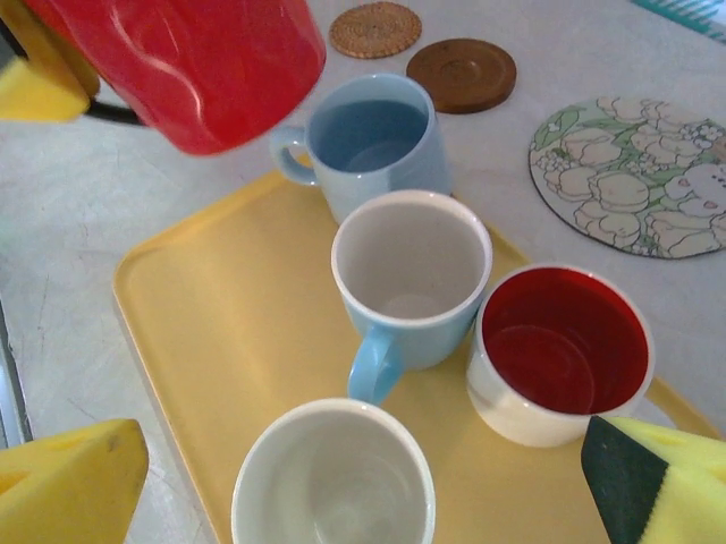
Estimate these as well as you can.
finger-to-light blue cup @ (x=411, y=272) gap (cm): 21.8
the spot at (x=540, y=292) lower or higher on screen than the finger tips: higher
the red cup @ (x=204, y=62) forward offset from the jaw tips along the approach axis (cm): 9.7
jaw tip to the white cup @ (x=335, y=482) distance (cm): 18.8
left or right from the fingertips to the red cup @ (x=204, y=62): left
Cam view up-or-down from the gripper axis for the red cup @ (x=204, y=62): up
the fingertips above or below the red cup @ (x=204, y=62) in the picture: below
